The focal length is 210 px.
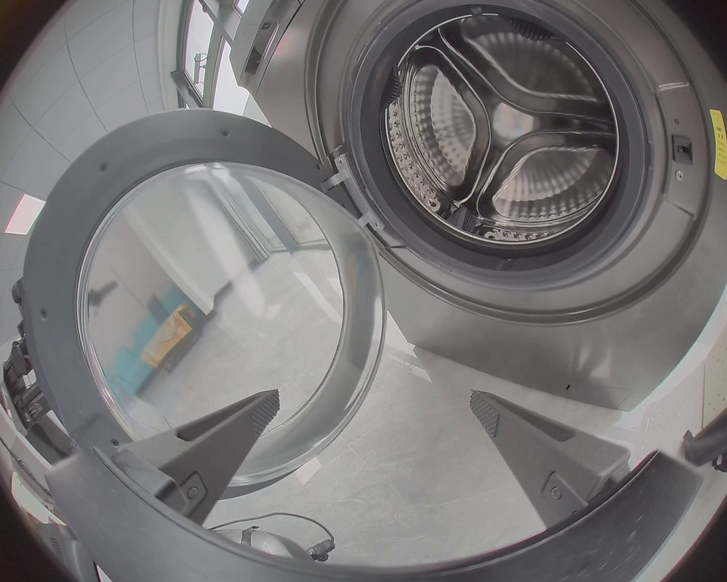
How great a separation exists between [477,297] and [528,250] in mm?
103

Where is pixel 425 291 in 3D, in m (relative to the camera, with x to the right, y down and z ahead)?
(0.107, 0.001, 0.345)

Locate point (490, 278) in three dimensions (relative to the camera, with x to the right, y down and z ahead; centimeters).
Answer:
(16.2, -1.6, 23.8)

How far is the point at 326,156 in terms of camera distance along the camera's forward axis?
0.273m

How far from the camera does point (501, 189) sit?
38.0 centimetres

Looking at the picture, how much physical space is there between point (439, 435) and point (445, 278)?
1.126 feet

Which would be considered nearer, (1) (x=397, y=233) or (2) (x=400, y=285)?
(1) (x=397, y=233)

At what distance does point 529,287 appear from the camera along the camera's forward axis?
0.202 m

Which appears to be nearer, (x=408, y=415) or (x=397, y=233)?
(x=397, y=233)

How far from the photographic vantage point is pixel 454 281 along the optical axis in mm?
305

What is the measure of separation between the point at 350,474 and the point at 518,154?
804mm

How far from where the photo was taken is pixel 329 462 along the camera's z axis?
1.437 ft

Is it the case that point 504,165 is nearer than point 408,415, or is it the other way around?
point 504,165

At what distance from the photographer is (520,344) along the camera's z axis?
273 millimetres

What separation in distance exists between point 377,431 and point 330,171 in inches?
22.23

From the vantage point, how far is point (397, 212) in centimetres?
27.7

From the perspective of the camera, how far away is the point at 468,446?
1.074 ft
